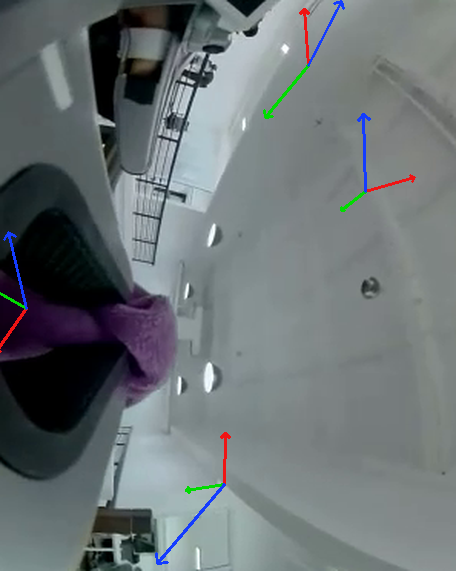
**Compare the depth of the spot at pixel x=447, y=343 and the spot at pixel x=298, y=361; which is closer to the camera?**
The spot at pixel x=447, y=343.

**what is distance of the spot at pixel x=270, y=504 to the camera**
About 1.21 m.

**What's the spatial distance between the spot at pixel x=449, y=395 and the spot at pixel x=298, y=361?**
About 2.36 m.

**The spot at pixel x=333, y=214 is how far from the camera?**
About 3.53 m.

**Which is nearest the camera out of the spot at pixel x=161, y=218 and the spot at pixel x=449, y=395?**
The spot at pixel x=449, y=395.

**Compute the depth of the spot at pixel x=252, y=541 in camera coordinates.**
About 1.89 m.

